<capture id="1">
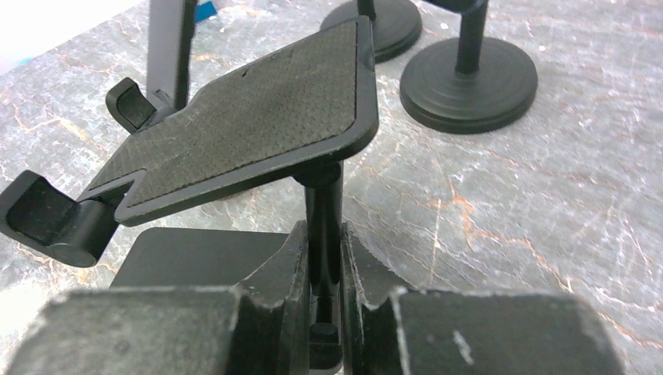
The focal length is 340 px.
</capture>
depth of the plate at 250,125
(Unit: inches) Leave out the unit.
3.2
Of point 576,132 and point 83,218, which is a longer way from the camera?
point 576,132
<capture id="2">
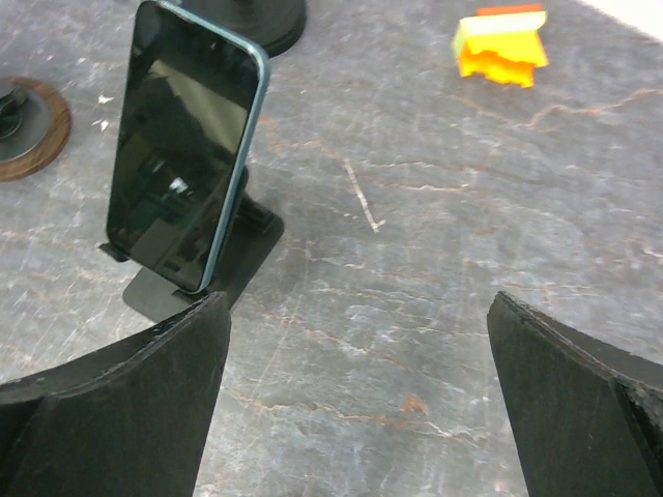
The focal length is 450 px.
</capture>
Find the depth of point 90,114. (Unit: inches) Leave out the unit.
15.2
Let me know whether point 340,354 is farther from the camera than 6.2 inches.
Yep
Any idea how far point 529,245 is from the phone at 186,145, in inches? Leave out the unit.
10.7
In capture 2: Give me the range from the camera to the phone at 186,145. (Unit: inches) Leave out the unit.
9.1
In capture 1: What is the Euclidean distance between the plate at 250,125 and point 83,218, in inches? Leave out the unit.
2.3
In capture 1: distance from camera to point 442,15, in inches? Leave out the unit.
14.5
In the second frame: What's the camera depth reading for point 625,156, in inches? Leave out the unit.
15.2
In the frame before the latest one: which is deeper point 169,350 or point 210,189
point 210,189
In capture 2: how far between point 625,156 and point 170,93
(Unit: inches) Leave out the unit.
15.0
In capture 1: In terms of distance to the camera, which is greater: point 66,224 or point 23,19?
point 23,19
